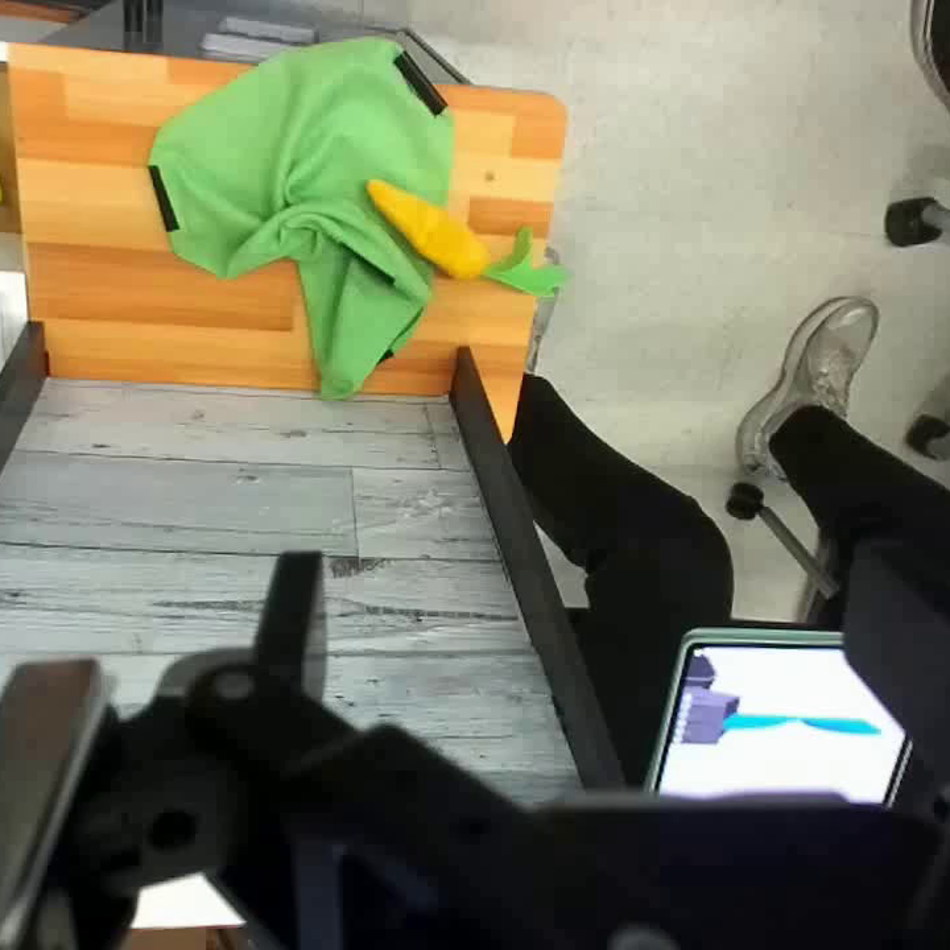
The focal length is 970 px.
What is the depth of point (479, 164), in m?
0.689
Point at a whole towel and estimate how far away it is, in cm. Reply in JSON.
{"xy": [302, 147], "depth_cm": 64.8}
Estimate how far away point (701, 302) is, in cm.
134.4
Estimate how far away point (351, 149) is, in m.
0.656
